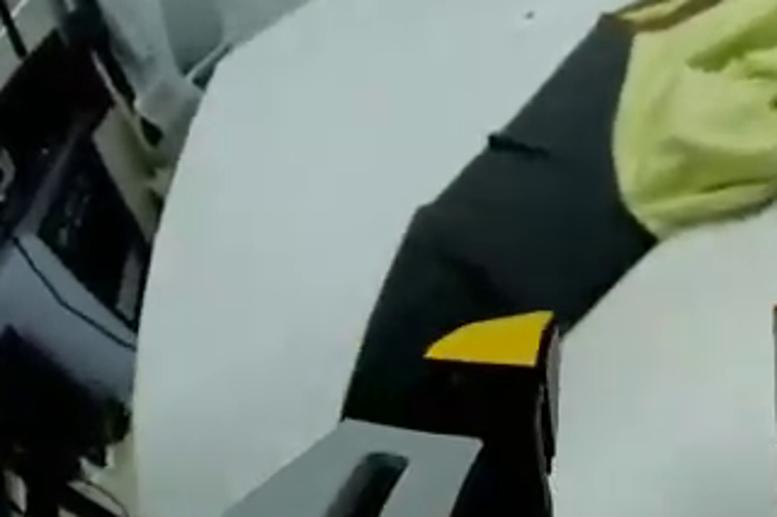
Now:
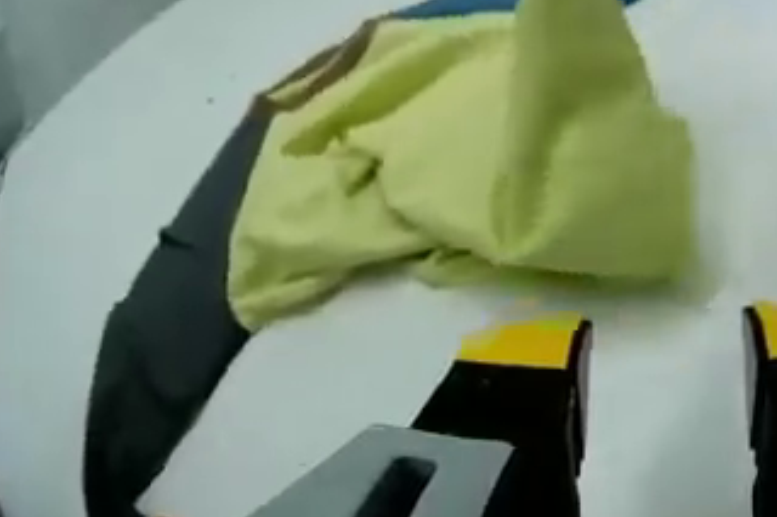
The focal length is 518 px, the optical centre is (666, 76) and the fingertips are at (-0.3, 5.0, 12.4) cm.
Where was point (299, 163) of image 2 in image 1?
[710, 77]
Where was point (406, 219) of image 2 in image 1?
out of view
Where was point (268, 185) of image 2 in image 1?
[684, 93]
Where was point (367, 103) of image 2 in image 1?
[766, 30]
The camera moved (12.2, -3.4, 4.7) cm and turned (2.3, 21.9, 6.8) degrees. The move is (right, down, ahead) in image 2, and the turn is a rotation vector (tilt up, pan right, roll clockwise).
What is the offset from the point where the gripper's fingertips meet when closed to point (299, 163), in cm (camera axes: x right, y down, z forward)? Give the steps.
Match in image 1: (710, 77)
Lens distortion: too large to triangulate
Depth ~ 23.5 cm
Right of the camera ~ -20.7 cm
Down from the camera ~ 4.9 cm
Offset = (right, down, depth) - fingertips = (-20.7, 4.9, 23.5) - (-0.3, 5.0, 12.4) = (-20.4, -0.1, 11.1) cm
Between the fingers? no
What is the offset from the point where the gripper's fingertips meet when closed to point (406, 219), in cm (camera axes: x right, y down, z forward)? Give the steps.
Match in image 1: out of view, so can't triangulate
Depth ~ 21.0 cm
Right of the camera ~ -12.0 cm
Down from the camera ~ 6.6 cm
Offset = (right, down, depth) - fingertips = (-12.0, 6.6, 21.0) - (-0.3, 5.0, 12.4) = (-11.7, 1.6, 8.6) cm
Between the fingers? no
